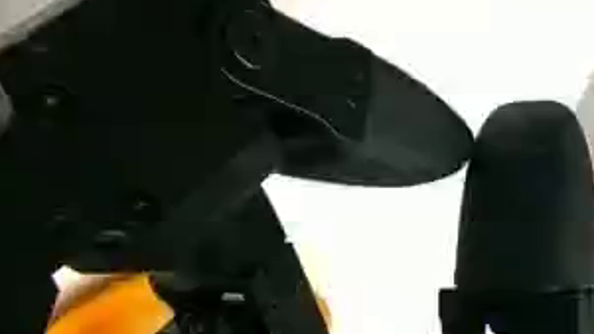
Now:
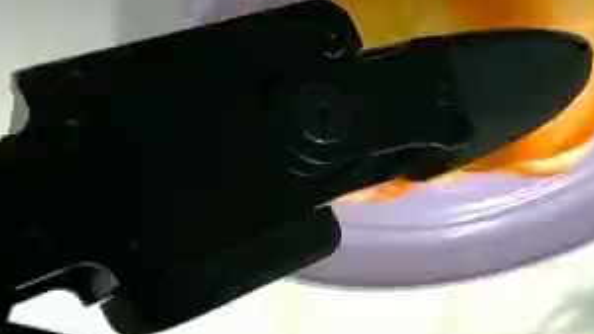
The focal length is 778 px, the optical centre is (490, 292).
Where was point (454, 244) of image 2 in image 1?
out of view
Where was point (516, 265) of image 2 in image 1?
out of view
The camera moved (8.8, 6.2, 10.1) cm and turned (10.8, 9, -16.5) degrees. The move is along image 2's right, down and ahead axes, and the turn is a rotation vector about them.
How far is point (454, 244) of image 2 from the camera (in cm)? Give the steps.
Match in image 1: out of view, so can't triangulate
Estimated depth: about 31.1 cm
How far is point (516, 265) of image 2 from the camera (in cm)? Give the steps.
Match in image 1: out of view, so can't triangulate
Estimated depth: about 32.0 cm
